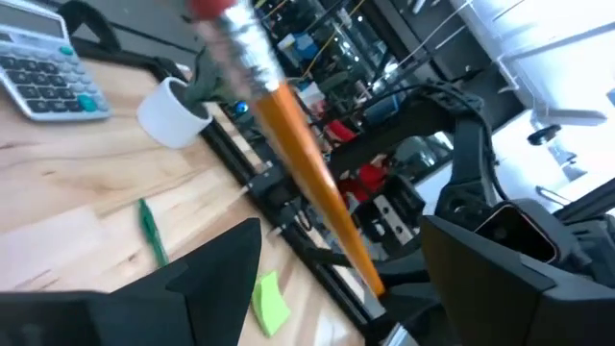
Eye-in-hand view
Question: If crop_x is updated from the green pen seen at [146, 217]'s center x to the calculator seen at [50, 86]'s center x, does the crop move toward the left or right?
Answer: left

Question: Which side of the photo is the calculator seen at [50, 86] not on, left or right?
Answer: right

